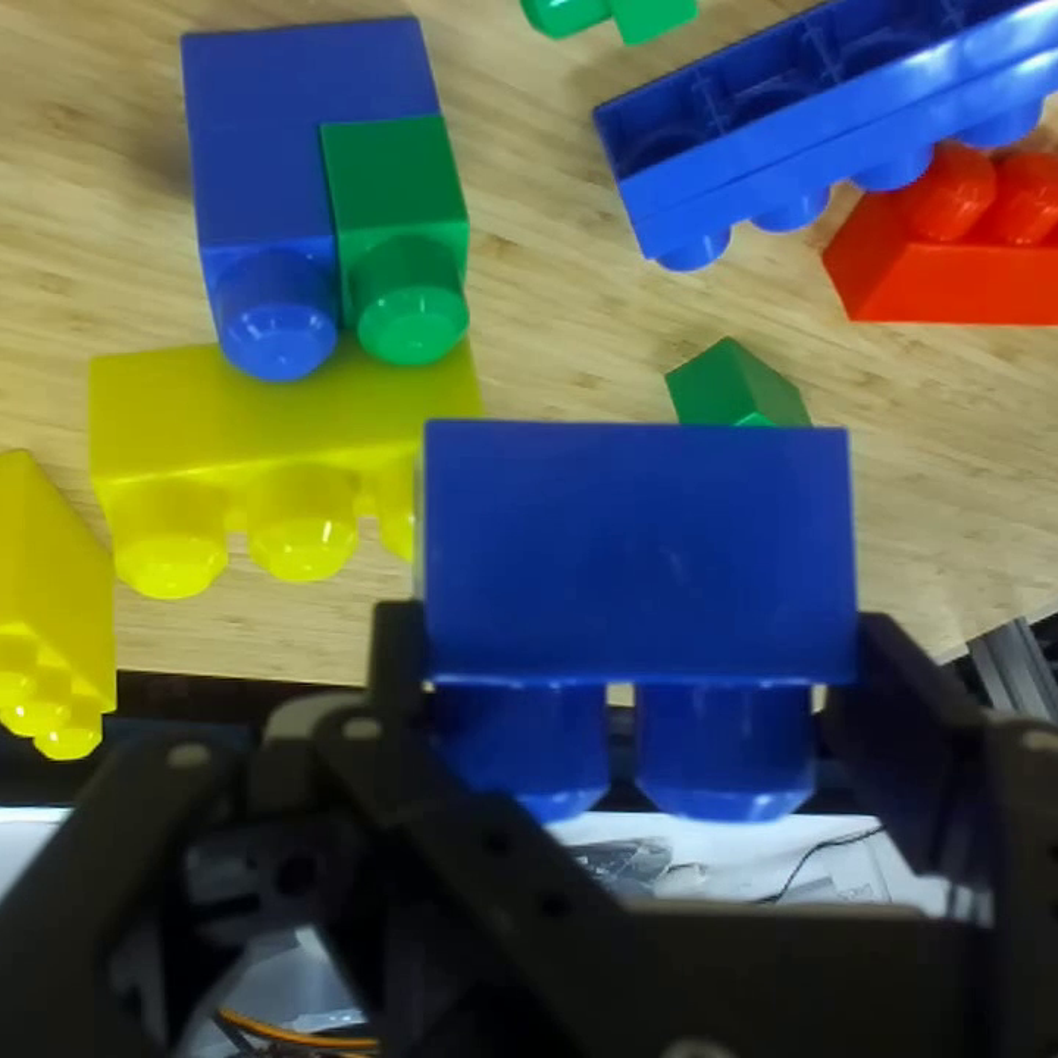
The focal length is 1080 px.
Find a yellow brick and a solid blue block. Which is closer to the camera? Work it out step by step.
Yellow brick: pixel (228, 453), depth ≈ 25.5 cm
Solid blue block: pixel (632, 545), depth ≈ 15.5 cm
Compare the depths: 15.5 < 25.5
Closer to the camera: solid blue block
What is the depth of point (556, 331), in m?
0.406
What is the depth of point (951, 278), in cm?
37.3
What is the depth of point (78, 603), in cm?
43.7
